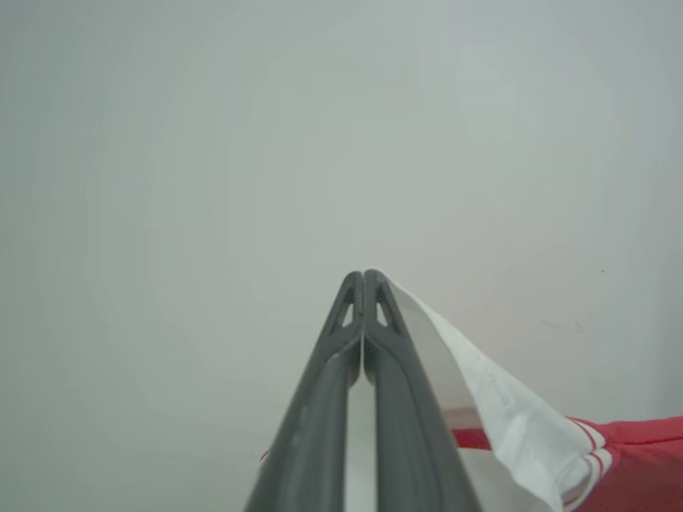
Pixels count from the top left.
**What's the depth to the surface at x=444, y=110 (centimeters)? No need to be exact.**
Around 51 centimetres.

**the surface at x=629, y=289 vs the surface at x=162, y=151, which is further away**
The surface at x=629, y=289.

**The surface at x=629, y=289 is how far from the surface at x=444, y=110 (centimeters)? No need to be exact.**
Around 42 centimetres.

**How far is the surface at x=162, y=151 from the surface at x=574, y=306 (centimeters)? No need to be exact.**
Around 61 centimetres.

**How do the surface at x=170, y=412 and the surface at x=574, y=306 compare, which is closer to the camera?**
The surface at x=170, y=412.

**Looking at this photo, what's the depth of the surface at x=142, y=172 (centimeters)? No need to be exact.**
Around 41 centimetres.

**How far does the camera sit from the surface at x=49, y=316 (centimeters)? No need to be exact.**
Around 37 centimetres.

